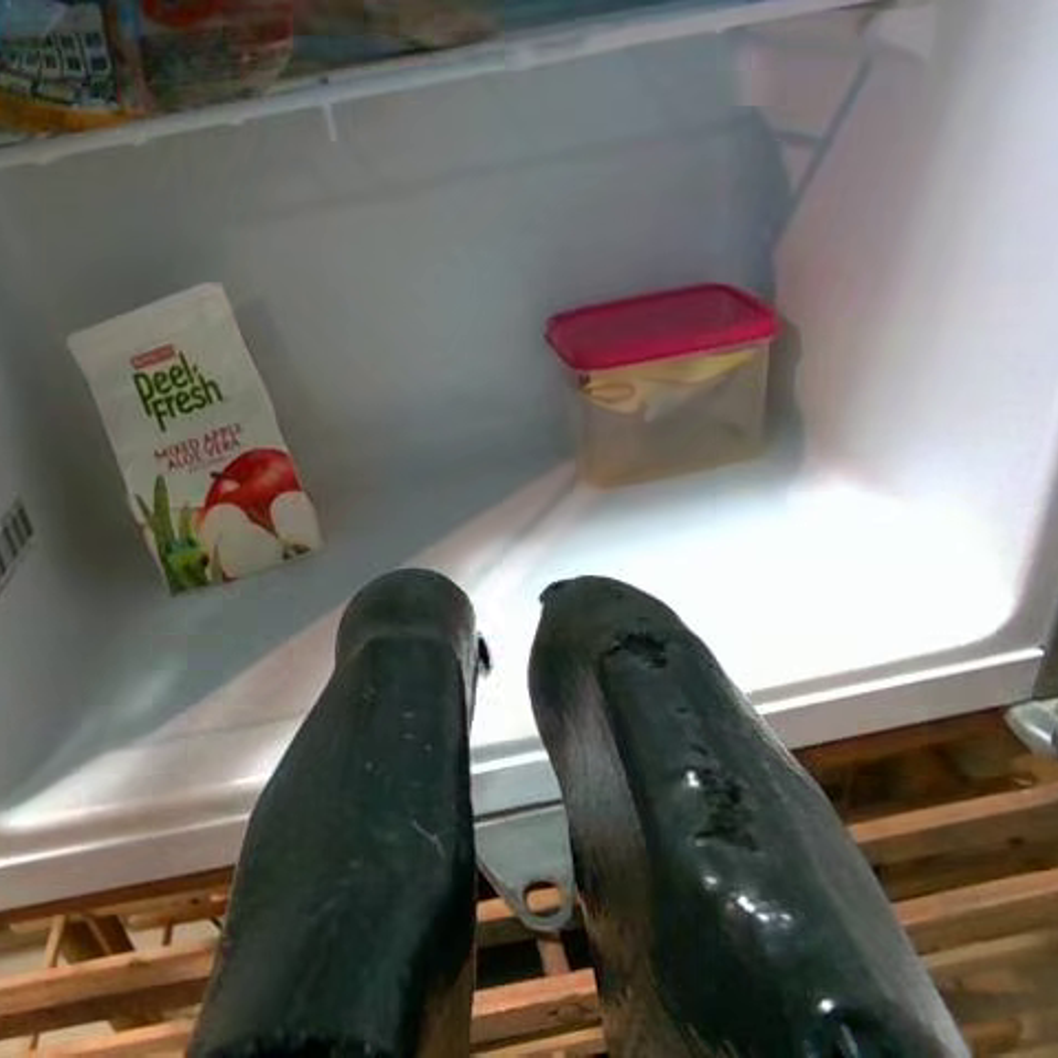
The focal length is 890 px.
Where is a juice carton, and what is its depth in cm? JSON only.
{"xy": [203, 430], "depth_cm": 39.0}
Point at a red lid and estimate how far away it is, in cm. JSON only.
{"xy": [662, 327], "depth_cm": 41.7}
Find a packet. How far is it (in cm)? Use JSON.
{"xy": [62, 54], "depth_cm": 30.9}
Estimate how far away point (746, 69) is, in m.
0.38
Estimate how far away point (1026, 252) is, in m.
0.26
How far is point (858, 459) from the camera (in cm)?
36.6
